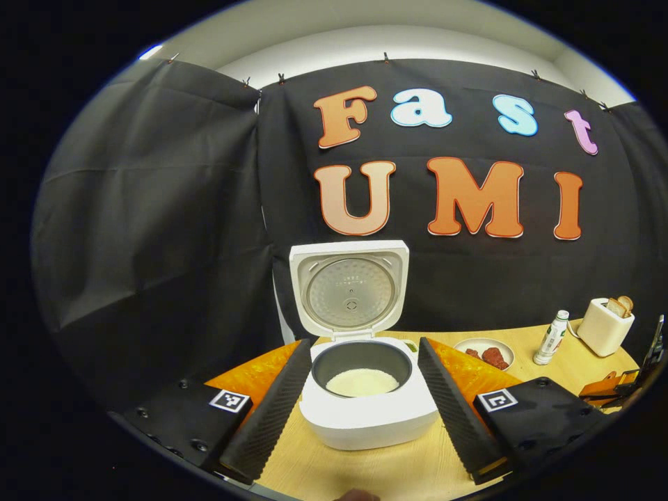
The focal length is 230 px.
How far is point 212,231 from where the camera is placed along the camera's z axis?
0.710 meters

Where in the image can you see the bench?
(404,467)

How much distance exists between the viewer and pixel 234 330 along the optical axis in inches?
30.19

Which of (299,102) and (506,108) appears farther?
(299,102)

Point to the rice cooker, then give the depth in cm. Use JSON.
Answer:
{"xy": [367, 410], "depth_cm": 24.2}

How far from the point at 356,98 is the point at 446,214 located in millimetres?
666

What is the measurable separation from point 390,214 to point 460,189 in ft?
0.870

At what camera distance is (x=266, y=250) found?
0.987 meters

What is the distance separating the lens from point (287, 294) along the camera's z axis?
3.409 ft

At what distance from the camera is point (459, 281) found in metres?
0.676

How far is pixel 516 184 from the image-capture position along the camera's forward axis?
517 millimetres

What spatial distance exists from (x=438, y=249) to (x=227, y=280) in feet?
2.536

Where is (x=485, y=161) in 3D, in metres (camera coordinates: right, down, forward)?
(0.490, -0.342, 0.556)

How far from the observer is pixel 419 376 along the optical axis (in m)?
0.318

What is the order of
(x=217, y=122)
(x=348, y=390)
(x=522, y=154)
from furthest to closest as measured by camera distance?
(x=217, y=122) > (x=522, y=154) > (x=348, y=390)

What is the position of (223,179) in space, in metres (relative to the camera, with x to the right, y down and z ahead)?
(-0.434, -0.304, 0.743)

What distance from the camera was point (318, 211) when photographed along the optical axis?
0.931m

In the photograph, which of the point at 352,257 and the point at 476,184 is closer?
the point at 352,257

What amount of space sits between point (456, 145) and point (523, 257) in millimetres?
495
